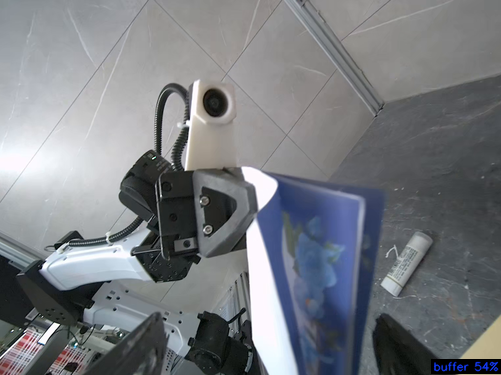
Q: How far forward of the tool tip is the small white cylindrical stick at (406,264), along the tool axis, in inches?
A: 7.2 inches.
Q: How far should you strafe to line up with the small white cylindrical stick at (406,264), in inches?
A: For the small white cylindrical stick at (406,264): 8.0 inches right.
